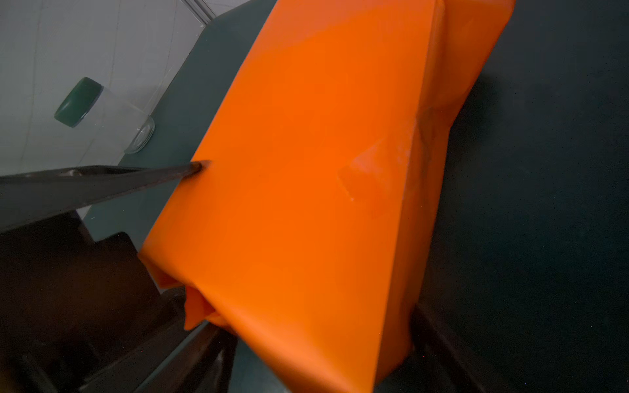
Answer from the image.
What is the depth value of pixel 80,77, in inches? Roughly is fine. Depth: 17in.
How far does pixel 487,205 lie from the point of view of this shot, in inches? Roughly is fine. It's roughly 5in from the lens.
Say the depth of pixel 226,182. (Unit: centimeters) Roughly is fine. Maybe 11cm.
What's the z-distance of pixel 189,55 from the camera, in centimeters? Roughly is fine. Roughly 57cm from the viewpoint.
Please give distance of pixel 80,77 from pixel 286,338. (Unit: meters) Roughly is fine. They're about 0.66m apart.
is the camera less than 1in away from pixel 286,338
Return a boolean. False
